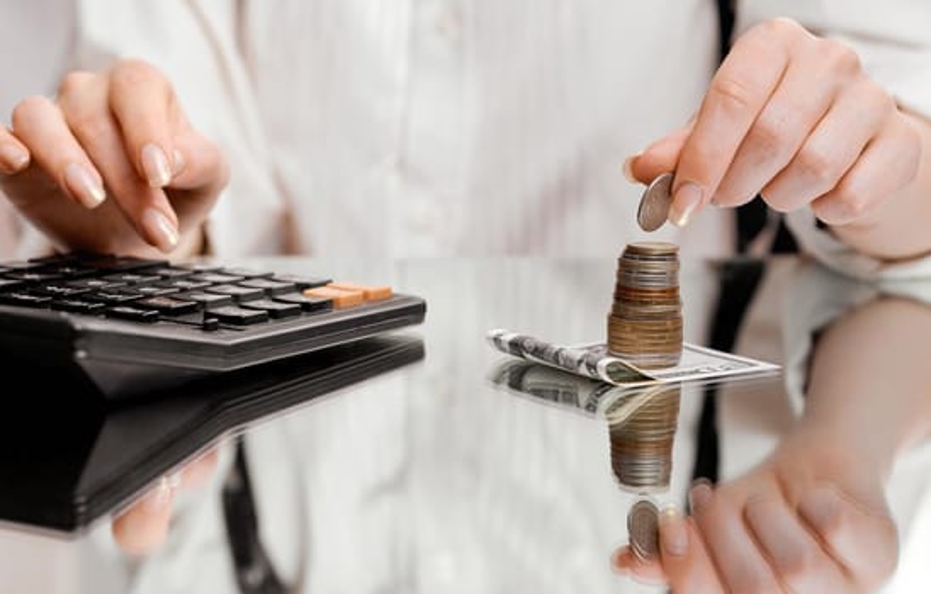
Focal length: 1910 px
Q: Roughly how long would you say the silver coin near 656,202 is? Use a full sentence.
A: The actual length of the silver coin near 656,202 is close to 0.8 inches.
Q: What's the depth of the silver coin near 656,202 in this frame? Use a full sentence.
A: By my estimate, the silver coin near 656,202 is 24.8 inches from the camera.
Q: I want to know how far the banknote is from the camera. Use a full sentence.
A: The range from the camera to the banknote is 24.4 inches.
